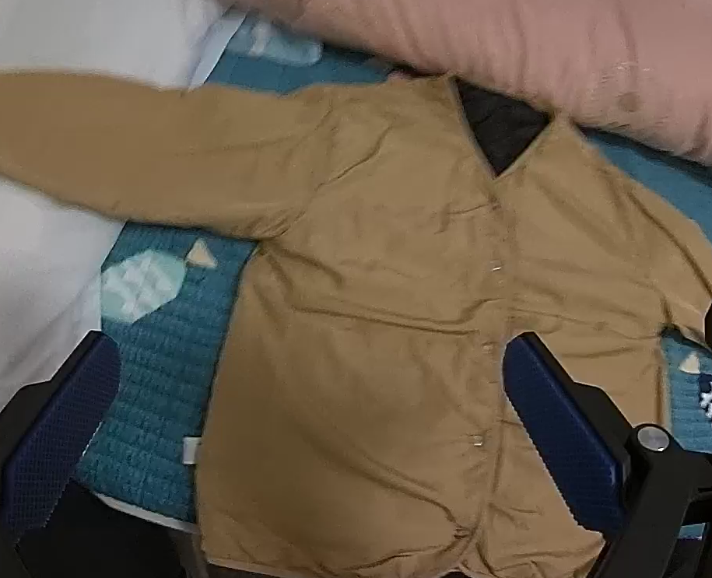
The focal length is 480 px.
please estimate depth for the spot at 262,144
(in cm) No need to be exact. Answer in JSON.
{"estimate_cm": 46}

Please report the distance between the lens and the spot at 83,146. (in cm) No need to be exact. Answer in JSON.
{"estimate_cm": 37}

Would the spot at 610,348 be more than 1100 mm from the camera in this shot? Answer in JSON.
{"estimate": false}

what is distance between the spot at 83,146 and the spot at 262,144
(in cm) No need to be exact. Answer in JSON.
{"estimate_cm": 18}

